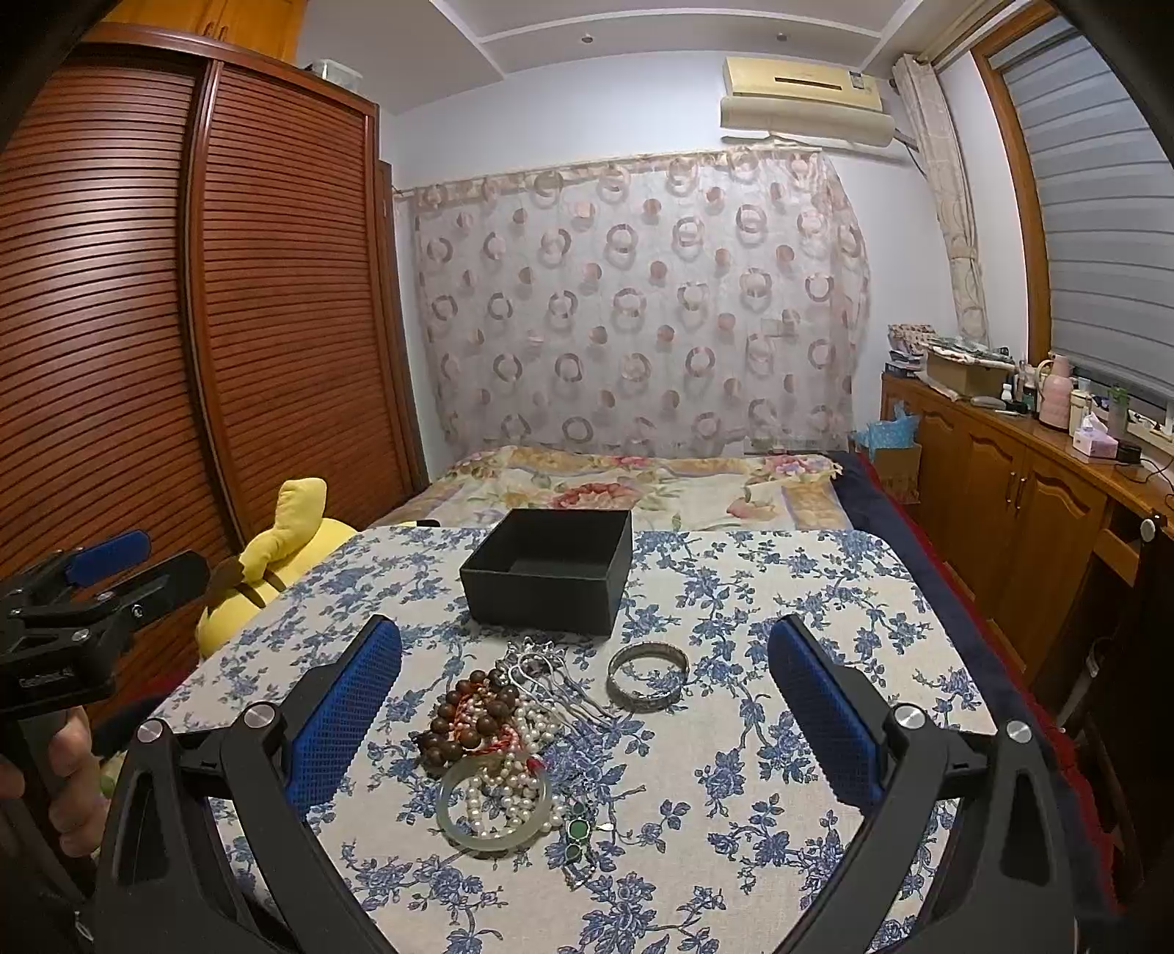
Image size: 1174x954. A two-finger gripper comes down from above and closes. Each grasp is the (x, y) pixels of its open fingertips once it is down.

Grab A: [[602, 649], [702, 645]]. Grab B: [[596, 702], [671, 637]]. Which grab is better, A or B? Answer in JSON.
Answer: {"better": "B", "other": "slips"}

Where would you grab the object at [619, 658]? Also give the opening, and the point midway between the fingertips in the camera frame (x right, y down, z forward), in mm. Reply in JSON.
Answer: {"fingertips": [[594, 676], [703, 672]], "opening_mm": 80, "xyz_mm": [46, 131, 309]}

